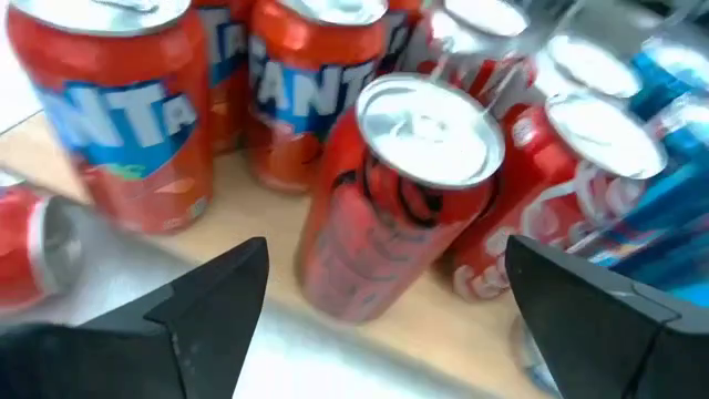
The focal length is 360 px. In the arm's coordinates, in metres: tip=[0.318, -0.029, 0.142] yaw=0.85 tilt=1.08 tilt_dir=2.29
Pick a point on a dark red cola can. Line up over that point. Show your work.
Dark red cola can: at (404, 190)
Where the gripper would land: (310, 385)
Gap right in the image ≈ 0.006 m
Gap up in the image ≈ 0.025 m
Image right, in the arm's axes = (cos(yaw), sin(yaw)) = (cos(0.85), sin(0.85)) = (0.660, 0.751)
Image up, in the arm's axes = (-sin(yaw), cos(yaw)) = (-0.751, 0.660)
Move = gap right × image right + gap up × image up = 0.006 × (0.660, 0.751) + 0.025 × (-0.751, 0.660) = (-0.015, 0.021) m
Goal = tip + move = (0.318, -0.029) + (-0.015, 0.021) = (0.303, -0.008) m
Length of the move = √((-0.015)² + 0.021²) = 0.026 m
Lined up before the move (within 0.02 m)? 0.026 ≥ 0.02, so no
